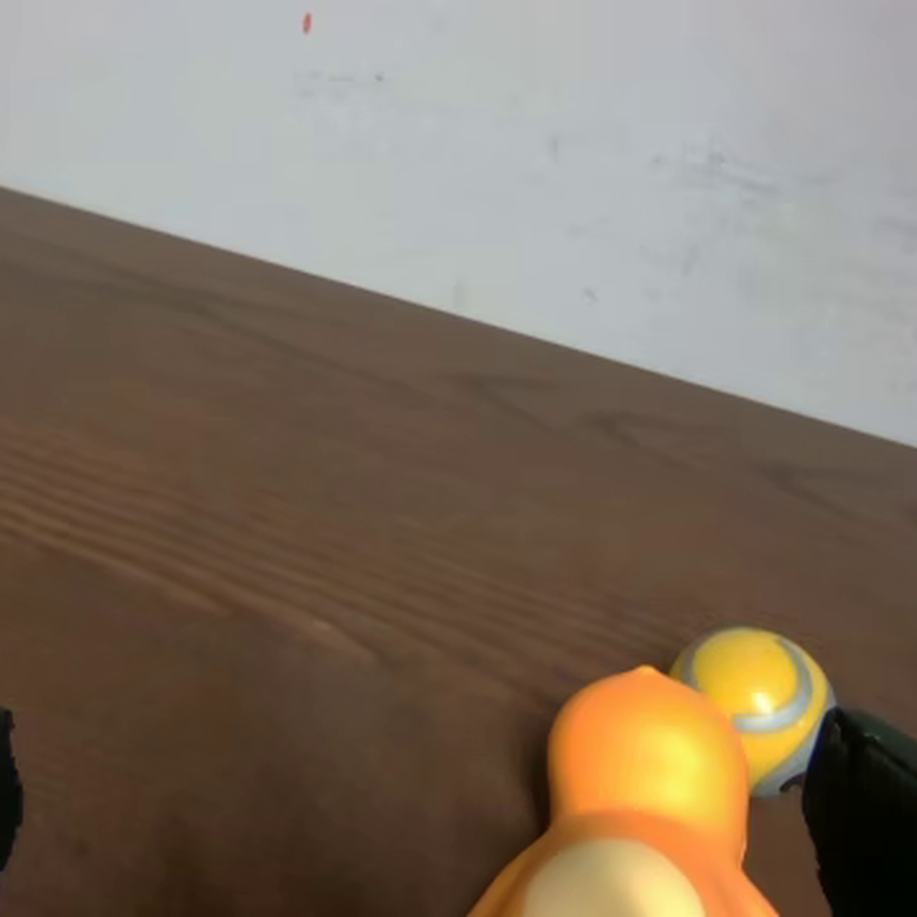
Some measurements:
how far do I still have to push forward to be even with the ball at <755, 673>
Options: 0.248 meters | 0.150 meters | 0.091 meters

0.150 meters

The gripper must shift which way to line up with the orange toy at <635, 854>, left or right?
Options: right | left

right

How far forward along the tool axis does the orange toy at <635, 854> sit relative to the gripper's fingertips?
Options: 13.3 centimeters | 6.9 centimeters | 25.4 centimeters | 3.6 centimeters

6.9 centimeters

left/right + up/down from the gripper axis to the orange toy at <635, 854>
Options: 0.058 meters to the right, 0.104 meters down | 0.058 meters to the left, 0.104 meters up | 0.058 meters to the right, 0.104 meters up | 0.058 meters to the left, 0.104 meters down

0.058 meters to the right, 0.104 meters down

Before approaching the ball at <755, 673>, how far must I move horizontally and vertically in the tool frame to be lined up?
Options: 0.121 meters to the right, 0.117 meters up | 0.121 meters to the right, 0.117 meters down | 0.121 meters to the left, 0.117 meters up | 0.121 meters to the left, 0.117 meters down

0.121 meters to the right, 0.117 meters down

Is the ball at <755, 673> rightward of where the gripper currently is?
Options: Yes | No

Yes

